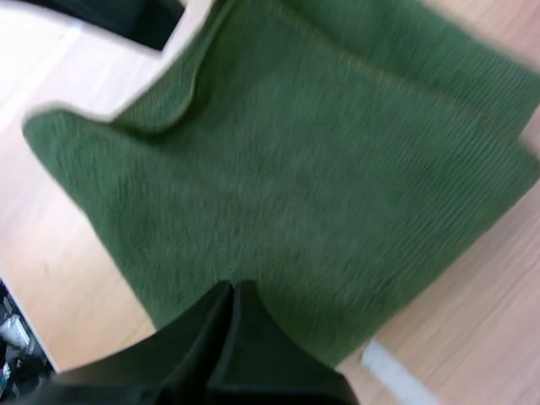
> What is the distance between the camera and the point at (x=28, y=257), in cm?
21.7
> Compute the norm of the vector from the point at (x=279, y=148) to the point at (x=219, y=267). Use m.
0.057
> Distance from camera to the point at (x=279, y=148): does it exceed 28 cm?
No
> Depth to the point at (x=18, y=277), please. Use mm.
216
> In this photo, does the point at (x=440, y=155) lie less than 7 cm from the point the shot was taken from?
No
